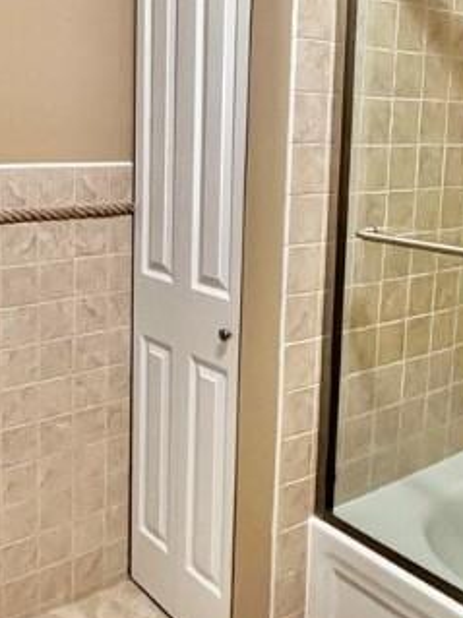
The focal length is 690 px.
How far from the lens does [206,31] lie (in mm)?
1679

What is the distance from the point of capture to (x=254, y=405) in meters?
1.77

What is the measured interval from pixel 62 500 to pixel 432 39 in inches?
65.8

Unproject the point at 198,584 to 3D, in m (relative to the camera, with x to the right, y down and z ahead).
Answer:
(-0.11, 0.74, 2.04)

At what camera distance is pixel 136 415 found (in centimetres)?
215

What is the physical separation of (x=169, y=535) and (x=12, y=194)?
1093 mm

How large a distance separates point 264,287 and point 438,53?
85 centimetres

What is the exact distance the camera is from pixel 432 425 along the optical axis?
222 cm

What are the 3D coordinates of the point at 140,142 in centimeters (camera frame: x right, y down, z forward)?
(-27, -49, 194)

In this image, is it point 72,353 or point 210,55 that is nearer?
point 210,55

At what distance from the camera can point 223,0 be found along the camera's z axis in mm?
1614

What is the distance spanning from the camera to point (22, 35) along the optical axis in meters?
1.66

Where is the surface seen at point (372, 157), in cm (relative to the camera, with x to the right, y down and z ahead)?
(35, -39, 179)

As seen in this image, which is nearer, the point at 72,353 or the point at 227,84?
the point at 227,84

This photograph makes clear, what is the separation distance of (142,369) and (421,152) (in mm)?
1007

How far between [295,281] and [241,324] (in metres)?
0.20

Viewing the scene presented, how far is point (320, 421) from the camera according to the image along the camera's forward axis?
1.81 metres

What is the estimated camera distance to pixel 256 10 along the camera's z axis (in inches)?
61.4

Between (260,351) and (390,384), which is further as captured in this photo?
(390,384)

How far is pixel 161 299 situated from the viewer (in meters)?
1.97

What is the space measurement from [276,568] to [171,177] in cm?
101
